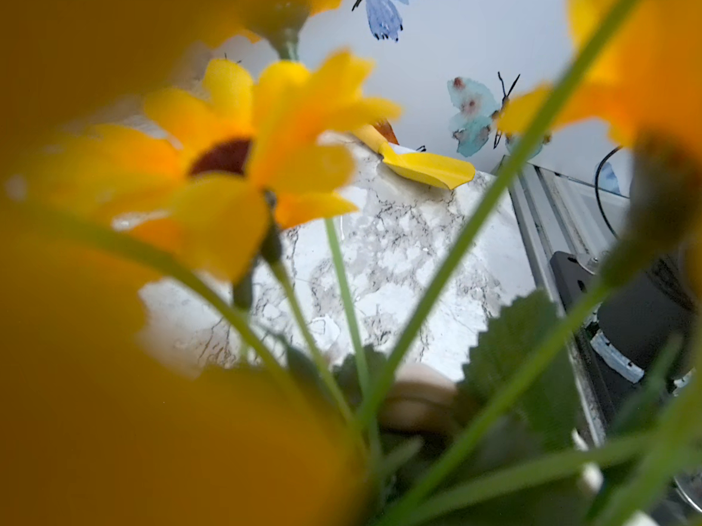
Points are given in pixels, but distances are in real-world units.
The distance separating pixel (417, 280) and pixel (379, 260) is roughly 0.031 meters.
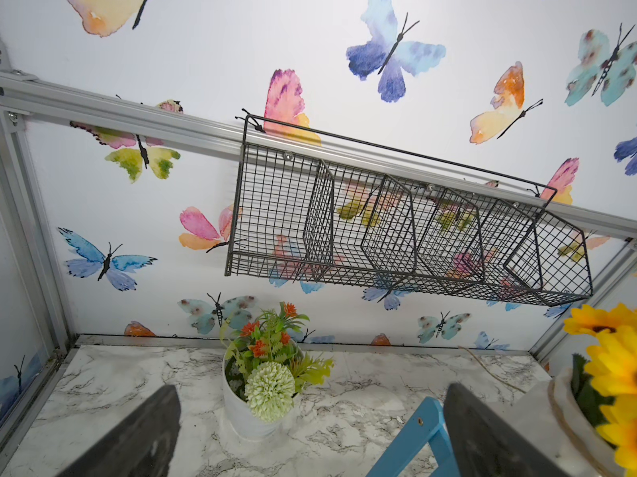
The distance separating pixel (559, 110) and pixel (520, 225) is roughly 0.195 meters.
